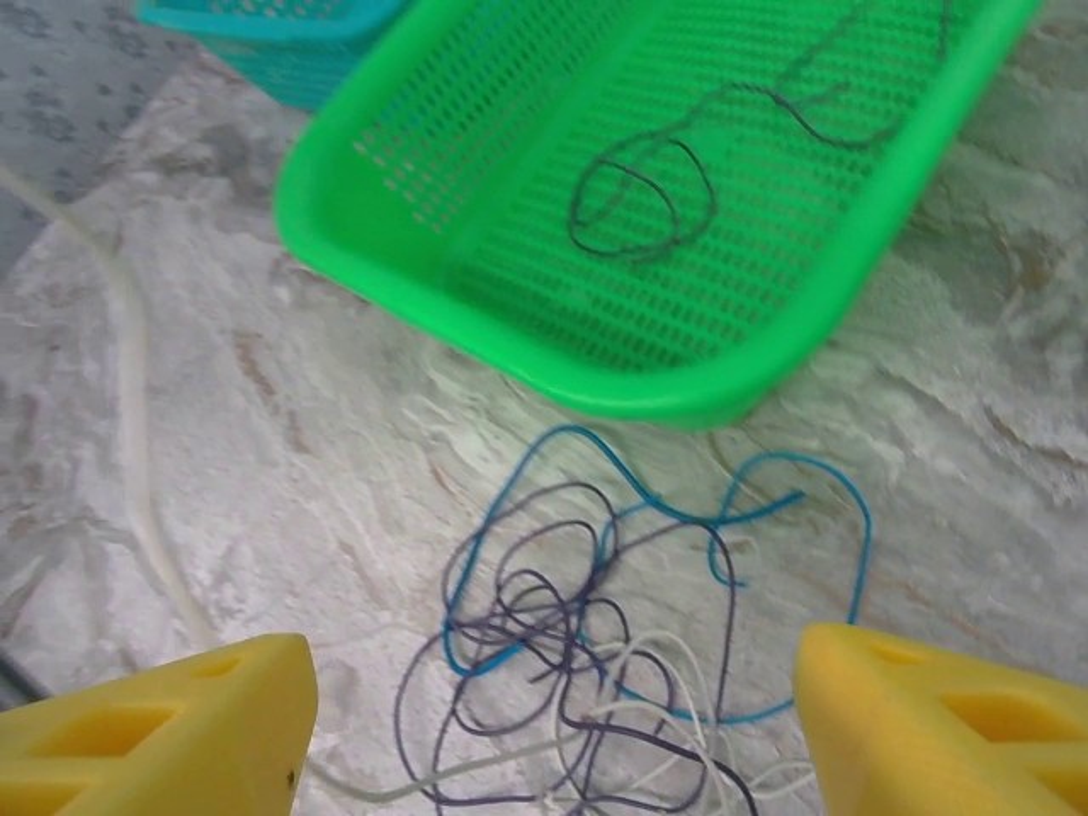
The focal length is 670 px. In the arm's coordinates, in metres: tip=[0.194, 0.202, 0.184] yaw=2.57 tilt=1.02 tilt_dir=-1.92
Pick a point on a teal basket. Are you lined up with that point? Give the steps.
Teal basket: at (296, 50)
Spot straight below the gripper: (721, 741)
Gap right in the picture ≈ -0.176 m
Gap up in the picture ≈ 0.362 m
Picture right, in the arm's axes = (cos(yaw), sin(yaw)) = (cos(2.57), sin(2.57)) = (-0.841, 0.541)
Picture up, in the arm's axes = (-sin(yaw), cos(yaw)) = (-0.541, -0.841)
Move = gap right × picture right + gap up × picture up = -0.176 × (-0.841, 0.541) + 0.362 × (-0.541, -0.841) = (-0.048, -0.400) m
Target = tip + move = (0.194, 0.202) + (-0.048, -0.400) = (0.146, -0.198) m
Length of the move = √((-0.048)² + (-0.400)²) = 0.403 m
Lined up (within 0.02 m)? 0.403 ≥ 0.02, so no
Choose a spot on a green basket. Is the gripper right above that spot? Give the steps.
Green basket: at (473, 186)
Spot straight below the gripper: (721, 741)
Gap right in the picture ≈ -0.092 m
Gap up in the picture ≈ 0.286 m
Picture right, in the arm's axes = (cos(yaw), sin(yaw)) = (cos(2.57), sin(2.57)) = (-0.841, 0.541)
Picture up, in the arm's axes = (-sin(yaw), cos(yaw)) = (-0.541, -0.841)
Move = gap right × picture right + gap up × picture up = -0.092 × (-0.841, 0.541) + 0.286 × (-0.541, -0.841) = (-0.077, -0.290) m
Target = tip + move = (0.194, 0.202) + (-0.077, -0.290) = (0.117, -0.088) m
Length of the move = √((-0.077)² + (-0.290)²) = 0.300 m
Lined up (within 0.02 m)? 0.300 ≥ 0.02, so no
